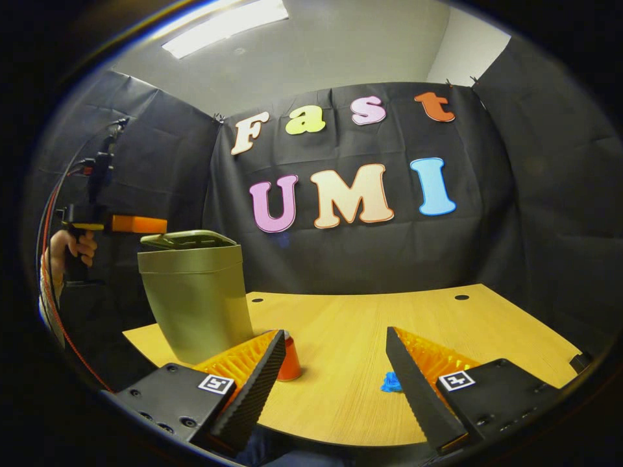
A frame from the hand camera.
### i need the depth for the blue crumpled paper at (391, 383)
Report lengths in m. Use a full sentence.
The depth of the blue crumpled paper at (391, 383) is 0.224 m.

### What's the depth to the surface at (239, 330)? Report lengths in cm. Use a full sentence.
The depth of the surface at (239, 330) is 35.1 cm.

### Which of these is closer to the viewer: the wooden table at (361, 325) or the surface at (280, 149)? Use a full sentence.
Of the wooden table at (361, 325) and the surface at (280, 149), the lower depth value goes to the wooden table at (361, 325).

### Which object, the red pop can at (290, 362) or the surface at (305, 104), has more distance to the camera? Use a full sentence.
Seen from the camera, of the red pop can at (290, 362) and the surface at (305, 104) the further one is the surface at (305, 104).

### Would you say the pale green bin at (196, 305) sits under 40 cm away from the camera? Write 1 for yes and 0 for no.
1

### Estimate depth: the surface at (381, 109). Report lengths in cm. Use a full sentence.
The surface at (381, 109) lies at roughly 85.3 cm from the camera.

